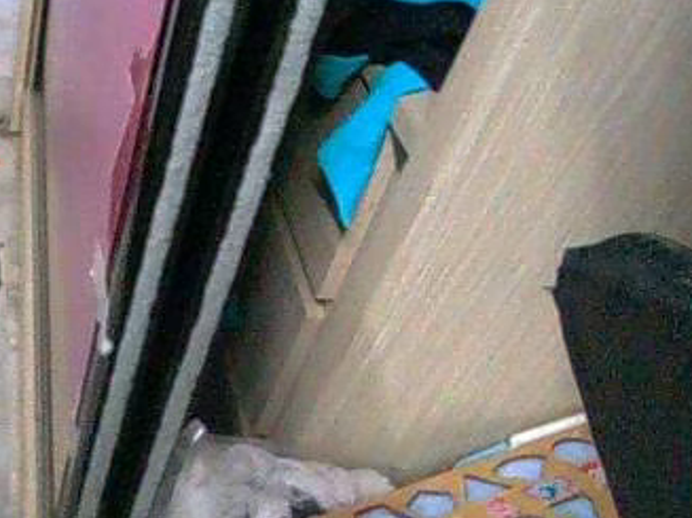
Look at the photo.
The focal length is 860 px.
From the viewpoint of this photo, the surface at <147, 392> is 50 centimetres away.
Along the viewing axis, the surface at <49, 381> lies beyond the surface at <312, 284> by 30 centimetres.
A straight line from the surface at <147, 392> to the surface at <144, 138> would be 17 centimetres long.
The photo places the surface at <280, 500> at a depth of 57 centimetres.
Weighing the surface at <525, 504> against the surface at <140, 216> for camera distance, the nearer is the surface at <140, 216>.
